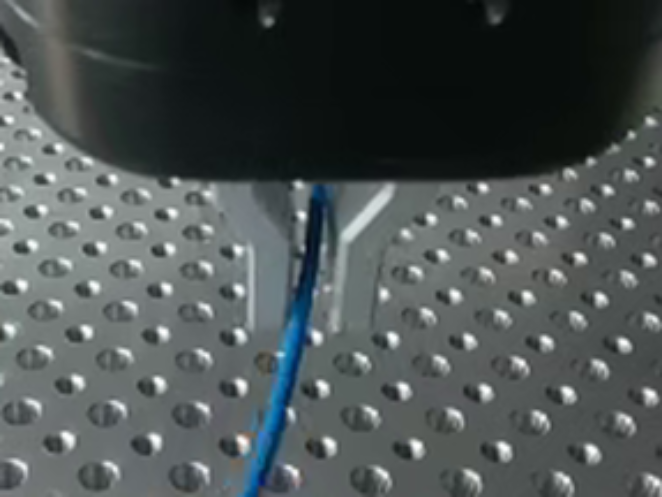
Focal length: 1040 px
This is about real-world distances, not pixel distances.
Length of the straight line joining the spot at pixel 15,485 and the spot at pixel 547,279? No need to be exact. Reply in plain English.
About 163 millimeters apart.
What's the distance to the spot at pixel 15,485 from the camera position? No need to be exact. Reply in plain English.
Somewhere near 226 millimeters.
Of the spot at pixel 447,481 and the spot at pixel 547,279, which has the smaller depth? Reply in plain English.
The spot at pixel 447,481, it seems.
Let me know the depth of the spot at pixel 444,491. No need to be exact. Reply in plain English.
Roughly 233 millimeters from the viewpoint.
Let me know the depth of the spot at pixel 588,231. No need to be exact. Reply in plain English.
That's 330 millimeters.
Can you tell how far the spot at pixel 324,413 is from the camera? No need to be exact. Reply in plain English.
Approximately 251 millimeters.
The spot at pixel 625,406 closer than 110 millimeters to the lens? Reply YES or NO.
NO
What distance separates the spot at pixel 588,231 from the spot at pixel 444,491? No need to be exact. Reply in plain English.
I get 125 millimeters.
